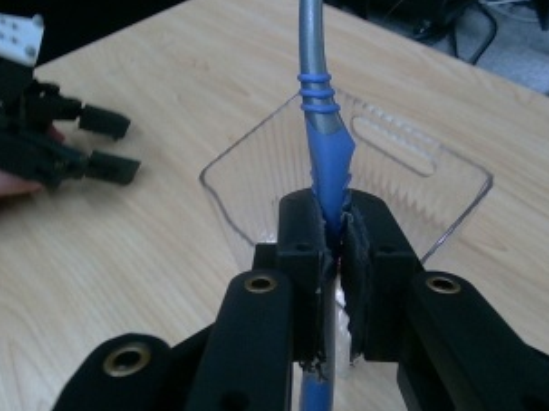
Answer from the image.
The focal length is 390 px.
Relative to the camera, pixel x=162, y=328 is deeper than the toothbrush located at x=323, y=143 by 164 millimeters.
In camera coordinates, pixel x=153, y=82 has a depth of 436 millimeters.
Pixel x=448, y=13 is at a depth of 1465 millimeters.
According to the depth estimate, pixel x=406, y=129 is 191 millimeters from the camera.
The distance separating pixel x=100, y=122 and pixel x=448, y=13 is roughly 1521 millimeters.
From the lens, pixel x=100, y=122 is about 363 millimeters away.
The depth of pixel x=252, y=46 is 467 millimeters.
